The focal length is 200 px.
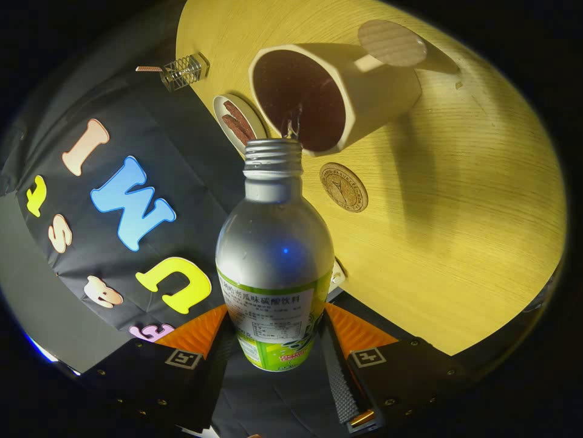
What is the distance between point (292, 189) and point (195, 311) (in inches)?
38.24

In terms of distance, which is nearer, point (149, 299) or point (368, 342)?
point (368, 342)

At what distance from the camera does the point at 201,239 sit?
2.323 ft

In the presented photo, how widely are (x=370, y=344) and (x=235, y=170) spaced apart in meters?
0.716

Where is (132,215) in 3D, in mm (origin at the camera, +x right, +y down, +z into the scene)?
(-608, -26, 585)

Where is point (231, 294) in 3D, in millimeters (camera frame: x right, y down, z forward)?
(-31, 45, 93)

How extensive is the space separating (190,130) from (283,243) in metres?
0.732

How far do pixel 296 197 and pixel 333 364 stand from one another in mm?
100

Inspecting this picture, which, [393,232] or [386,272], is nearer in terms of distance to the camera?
[393,232]

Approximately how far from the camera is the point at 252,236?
0.084 m

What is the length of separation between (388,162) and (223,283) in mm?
238

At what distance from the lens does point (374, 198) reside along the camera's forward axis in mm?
298

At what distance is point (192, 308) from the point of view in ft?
2.505

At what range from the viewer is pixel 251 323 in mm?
96

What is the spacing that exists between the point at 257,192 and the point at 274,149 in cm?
2.4

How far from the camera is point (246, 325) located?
9.9 centimetres

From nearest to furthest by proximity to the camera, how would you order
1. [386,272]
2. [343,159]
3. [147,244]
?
[343,159] < [386,272] < [147,244]

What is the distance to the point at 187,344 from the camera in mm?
75

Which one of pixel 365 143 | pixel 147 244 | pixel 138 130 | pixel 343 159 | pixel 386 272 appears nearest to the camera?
pixel 365 143

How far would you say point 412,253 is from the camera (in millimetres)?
303

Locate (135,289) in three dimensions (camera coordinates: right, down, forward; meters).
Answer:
(-0.712, 0.364, 0.647)

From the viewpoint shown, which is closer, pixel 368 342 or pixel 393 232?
pixel 368 342

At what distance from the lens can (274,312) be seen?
3.53 inches
